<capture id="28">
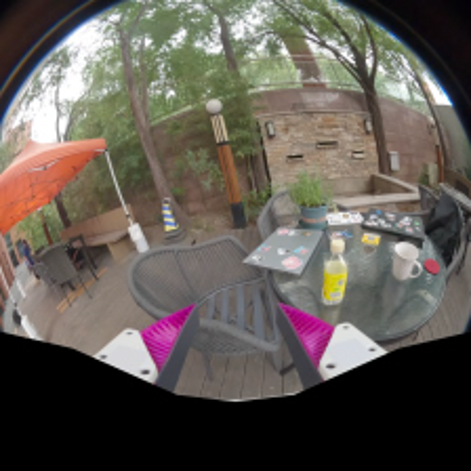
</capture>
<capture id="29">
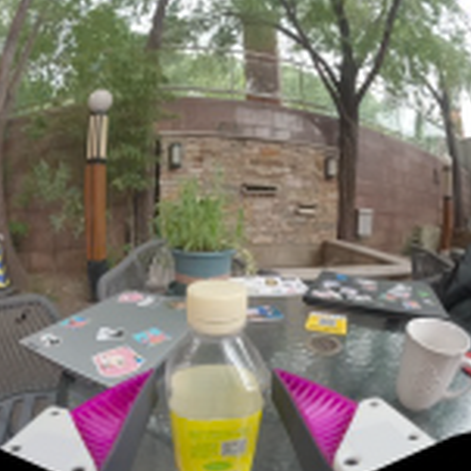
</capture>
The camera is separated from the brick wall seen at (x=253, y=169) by 361 cm.
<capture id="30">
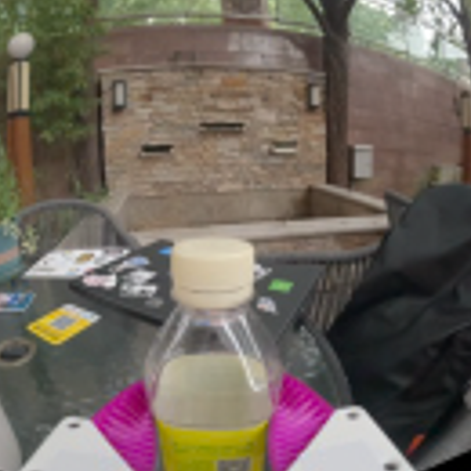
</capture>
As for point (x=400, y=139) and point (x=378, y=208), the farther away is point (x=400, y=139).
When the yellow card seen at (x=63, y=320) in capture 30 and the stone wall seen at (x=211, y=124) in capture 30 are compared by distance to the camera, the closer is the yellow card.
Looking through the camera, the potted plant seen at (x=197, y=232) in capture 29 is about 59 cm away.
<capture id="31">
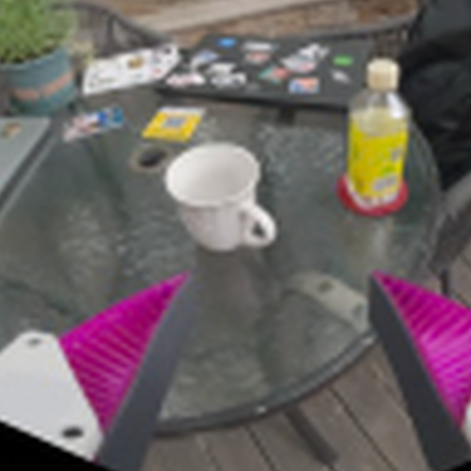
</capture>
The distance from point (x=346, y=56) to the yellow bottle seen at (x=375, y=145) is 38 cm.
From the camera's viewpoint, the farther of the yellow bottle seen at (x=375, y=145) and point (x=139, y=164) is point (x=139, y=164).
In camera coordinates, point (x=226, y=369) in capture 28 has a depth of 103 cm.
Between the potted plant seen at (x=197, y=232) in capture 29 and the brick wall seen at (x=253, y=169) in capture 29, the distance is 317 cm.
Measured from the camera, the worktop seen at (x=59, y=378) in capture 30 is 25 cm away.
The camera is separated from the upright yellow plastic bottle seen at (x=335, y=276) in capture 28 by 38 cm.
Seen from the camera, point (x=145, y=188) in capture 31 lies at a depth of 52 cm.
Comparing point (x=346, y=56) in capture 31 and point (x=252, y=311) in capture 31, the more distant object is point (x=346, y=56) in capture 31.
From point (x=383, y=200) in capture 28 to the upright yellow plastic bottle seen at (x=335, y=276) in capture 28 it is 239 cm.
